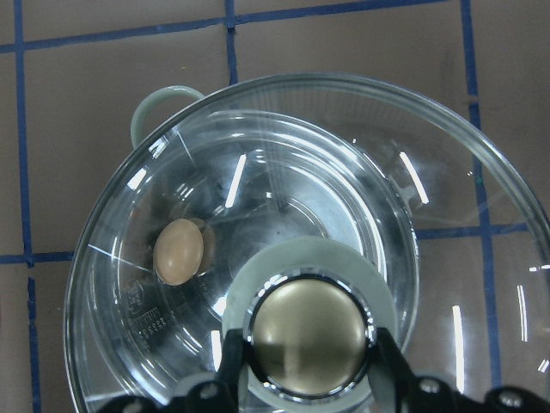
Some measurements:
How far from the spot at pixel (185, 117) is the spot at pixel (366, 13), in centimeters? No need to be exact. Around 28 cm
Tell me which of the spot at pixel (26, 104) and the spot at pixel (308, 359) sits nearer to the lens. The spot at pixel (308, 359)
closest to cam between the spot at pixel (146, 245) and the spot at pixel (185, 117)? The spot at pixel (185, 117)
